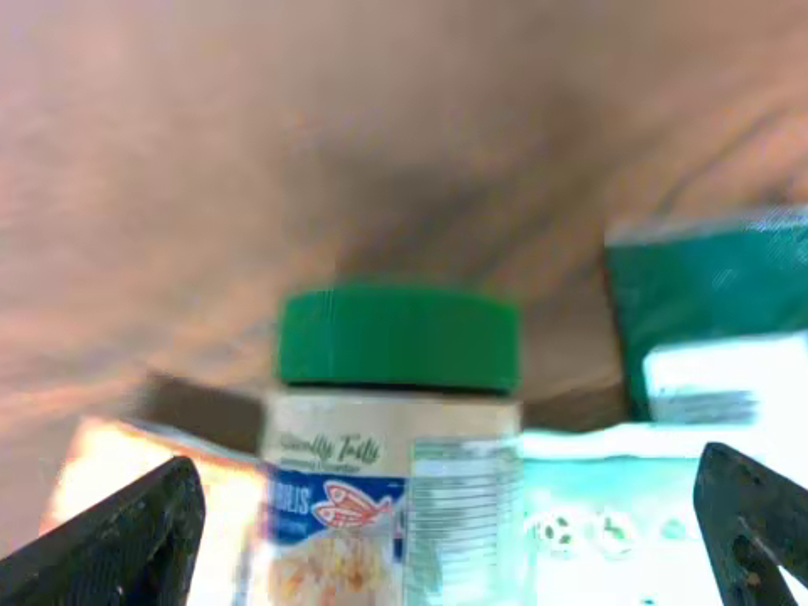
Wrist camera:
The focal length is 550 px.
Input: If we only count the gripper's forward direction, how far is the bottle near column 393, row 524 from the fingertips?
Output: Approx. 0.7 centimetres.
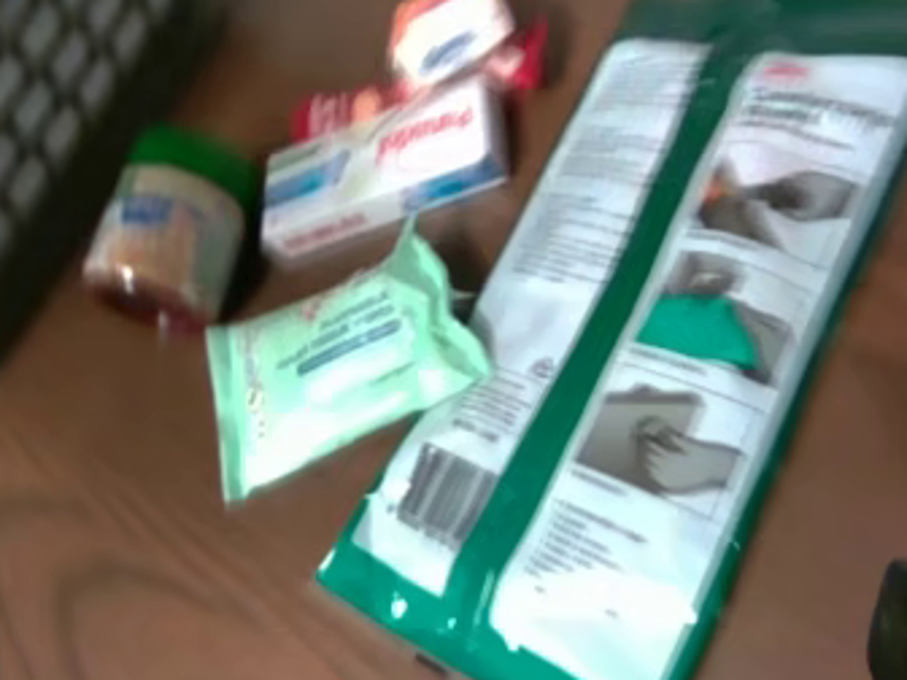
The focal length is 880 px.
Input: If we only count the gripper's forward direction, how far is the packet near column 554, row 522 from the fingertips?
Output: Approx. 16.9 centimetres.
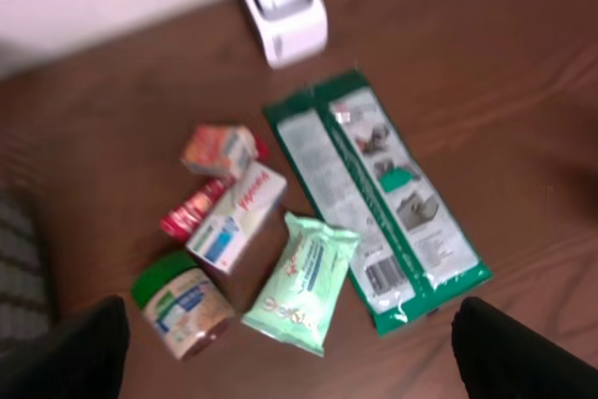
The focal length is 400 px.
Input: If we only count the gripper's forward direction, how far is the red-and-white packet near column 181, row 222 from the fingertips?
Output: Approx. 30.9 centimetres.
